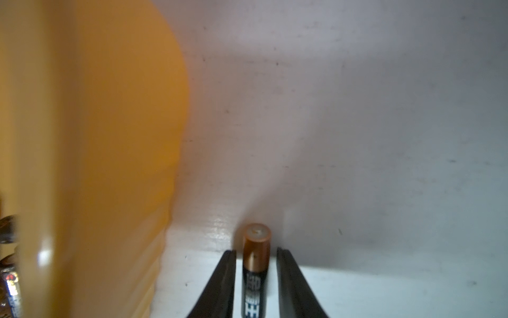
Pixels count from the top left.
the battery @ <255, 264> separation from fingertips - 12 millimetres
